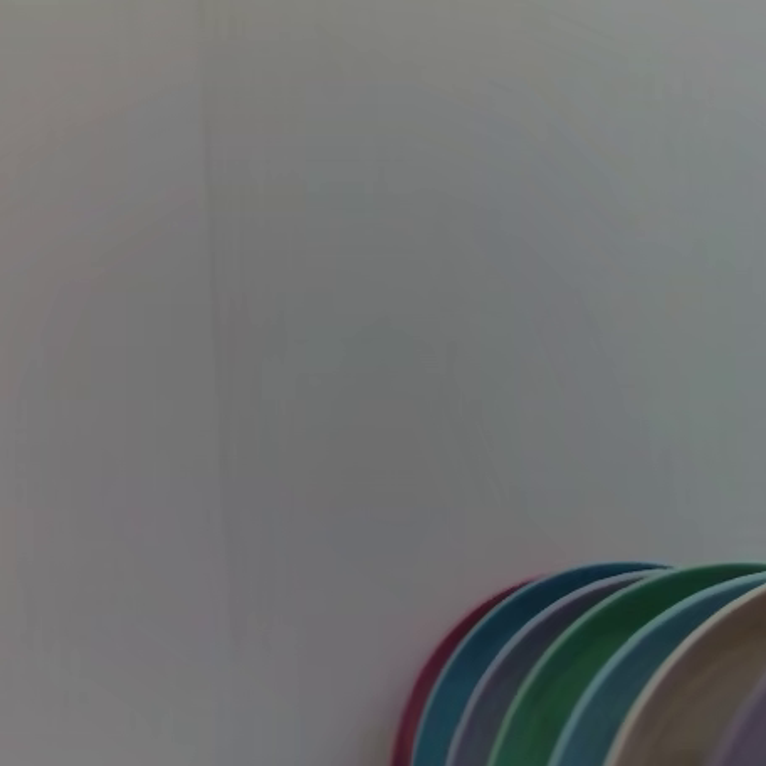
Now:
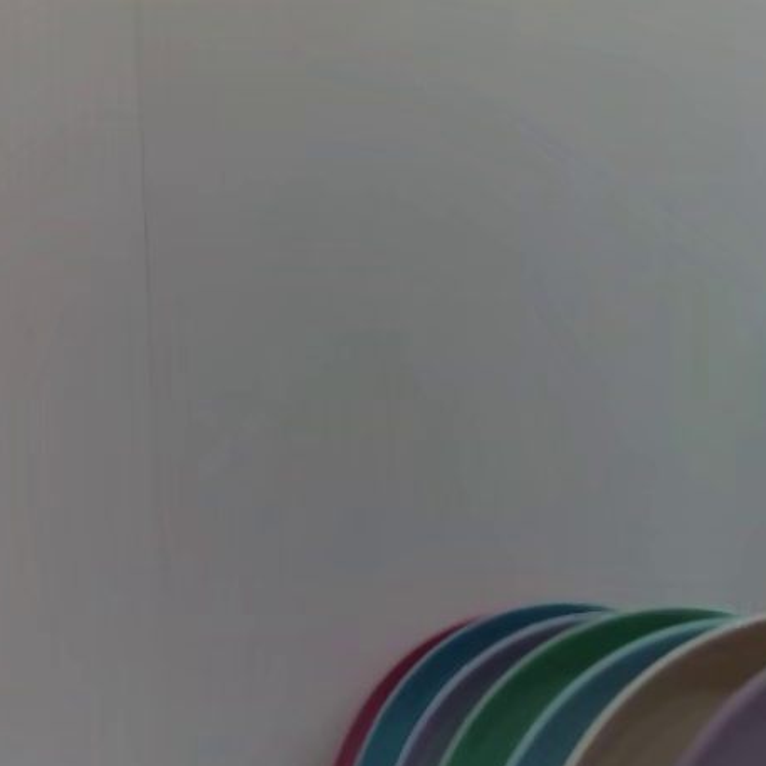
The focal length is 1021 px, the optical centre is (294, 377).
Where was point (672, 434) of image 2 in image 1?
[729, 400]
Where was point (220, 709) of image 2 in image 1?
[290, 668]
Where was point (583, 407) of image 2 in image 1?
[640, 375]
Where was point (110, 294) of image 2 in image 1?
[176, 272]
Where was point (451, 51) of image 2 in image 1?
[505, 26]
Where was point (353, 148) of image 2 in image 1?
[410, 125]
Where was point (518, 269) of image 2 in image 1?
[573, 240]
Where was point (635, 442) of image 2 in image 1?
[692, 409]
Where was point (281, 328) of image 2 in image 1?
[341, 302]
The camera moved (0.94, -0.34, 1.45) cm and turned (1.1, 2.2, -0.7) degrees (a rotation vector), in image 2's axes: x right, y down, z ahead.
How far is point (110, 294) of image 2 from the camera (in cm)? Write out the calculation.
Same point in image 1: (176, 272)
Lens distortion: small
With the camera's turn undone = (176, 272) rotated by (-1.1, -2.2, 0.7) degrees = (138, 290)
Shift in x = 138 - 110 = 28 px
Pixels from centre = 138 - 294 = -156 px
Depth = (focal length × move right - pixels from centre × move ahead) / shift = (1021 × 0.94 - (-156) × 1.45) / 28 = (959.74 - (-226.2)) / 28 = 1185.94 / 28 = 42.4 cm
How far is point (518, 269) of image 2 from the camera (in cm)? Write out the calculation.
Same point in image 1: (573, 240)
Lens distortion: small
With the camera's turn undone = (573, 240) rotated by (-1.1, -2.2, 0.7) degrees = (532, 264)
Shift in x = 532 - 518 = 14 px
Pixels from centre = 532 - 294 = 238 px
Depth = (focal length × move right - pixels from centre × move ahead) / shift = (1021 × 0.94 - 238 × 1.45) / 14 = (959.74 - 345.1) / 14 = 614.64 / 14 = 43.9 cm
